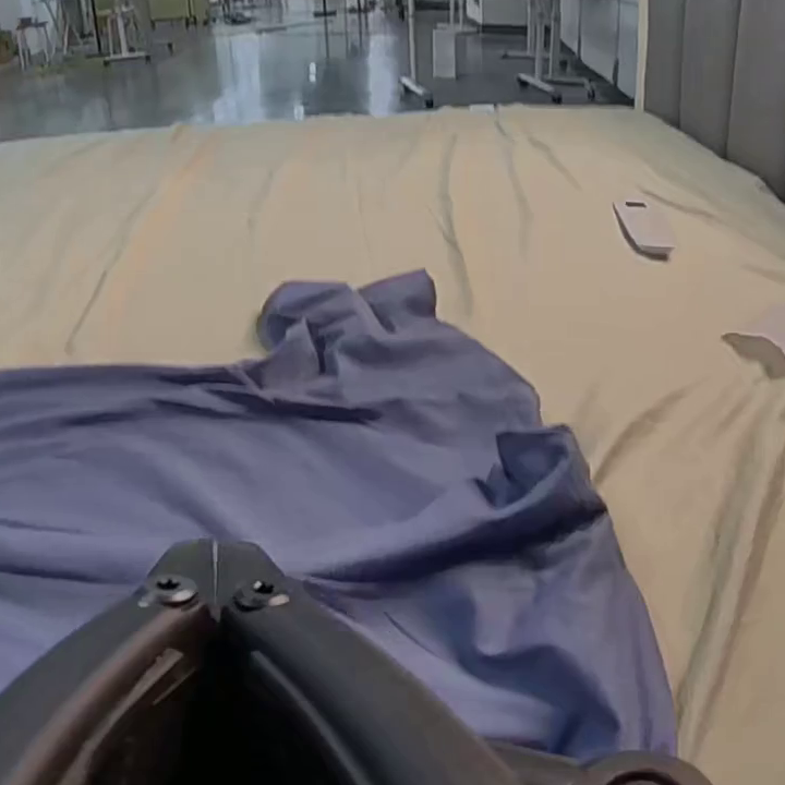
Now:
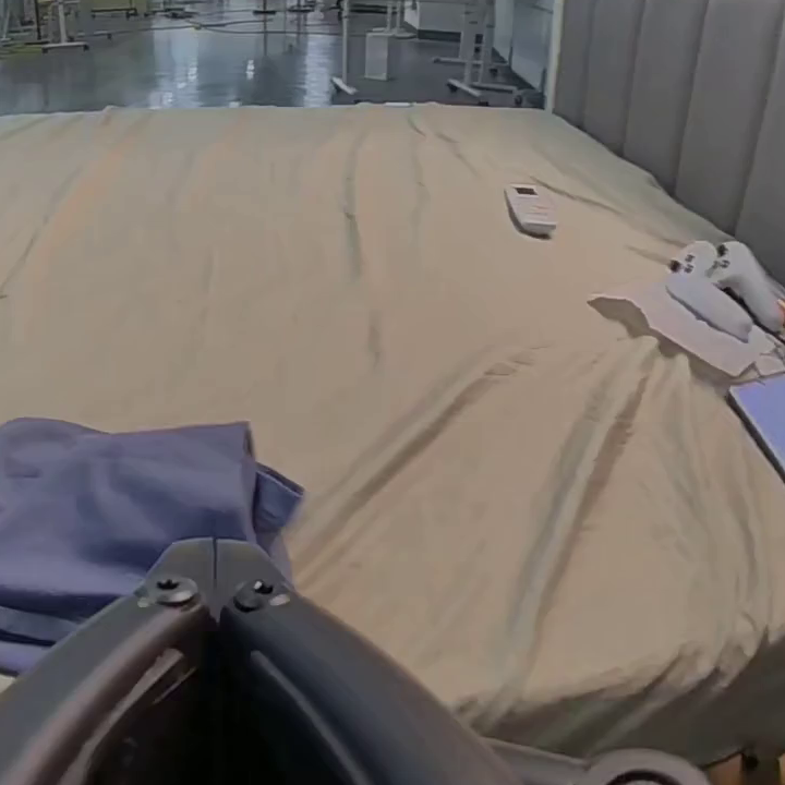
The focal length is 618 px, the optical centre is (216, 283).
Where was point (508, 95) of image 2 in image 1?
[581, 88]
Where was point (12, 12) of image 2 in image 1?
[71, 26]
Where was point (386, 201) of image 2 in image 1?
[488, 221]
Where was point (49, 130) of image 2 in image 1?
[114, 150]
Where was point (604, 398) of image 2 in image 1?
[751, 457]
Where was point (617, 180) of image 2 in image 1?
[726, 187]
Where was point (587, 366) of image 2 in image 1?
[729, 419]
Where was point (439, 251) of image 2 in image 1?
[555, 280]
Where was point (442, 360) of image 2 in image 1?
[575, 419]
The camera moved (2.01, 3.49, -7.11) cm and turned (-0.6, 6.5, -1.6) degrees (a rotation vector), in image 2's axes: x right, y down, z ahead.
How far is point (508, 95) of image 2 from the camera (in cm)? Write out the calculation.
Same point in image 1: (581, 88)
Lens distortion: too large to triangulate
Depth ≈ 347.9 cm
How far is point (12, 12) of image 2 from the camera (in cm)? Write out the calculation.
Same point in image 1: (71, 26)
Lens distortion: too large to triangulate
Depth ≈ 619.3 cm
